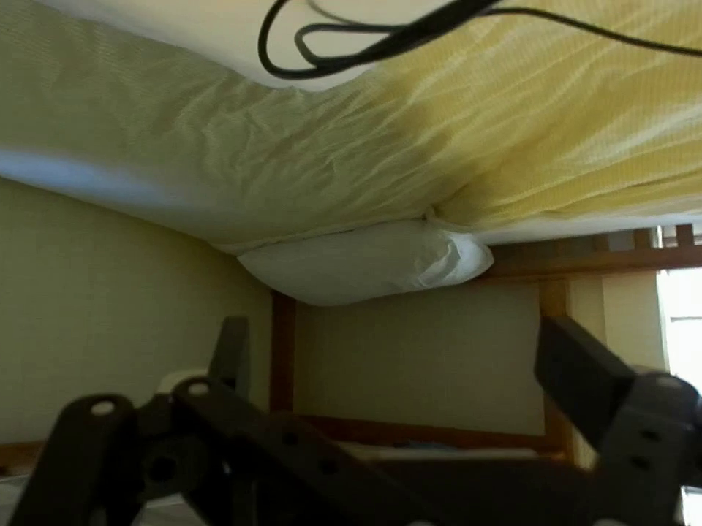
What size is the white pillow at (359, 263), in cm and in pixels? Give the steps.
True size ≈ 63.8 cm
Edge pixels: (263, 281), (479, 243)
Size in pixels = sqrt((479 - 263)^2 + (281 - 243)^2) = 219 px
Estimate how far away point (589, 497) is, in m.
0.076
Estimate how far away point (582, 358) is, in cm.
13.6
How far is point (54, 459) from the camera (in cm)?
9.3
